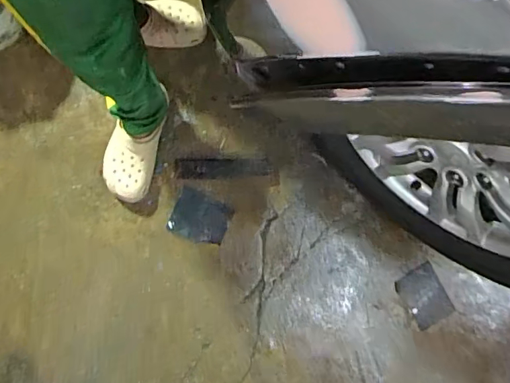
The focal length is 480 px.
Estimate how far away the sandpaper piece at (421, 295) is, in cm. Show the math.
Opposite edges: (409, 270), (438, 322)
Actual size ≈ 15.0 cm
Size in pixels = √((438 − 409)² + (322 − 270)²) = 60 px
Distance = focal length × actual size / size in pixels = 480 × 15.0 / 60 = 120.0 cm
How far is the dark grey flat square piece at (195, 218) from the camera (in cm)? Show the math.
Opposite edges: (173, 206), (227, 229)
Actual size ≈ 14.1 cm
Size in pixels = √((227 − 173)² + (229 − 206)²) = 59 px
Distance = focal length × actual size / size in pixels = 480 × 14.1 / 59 = 114.7 cm
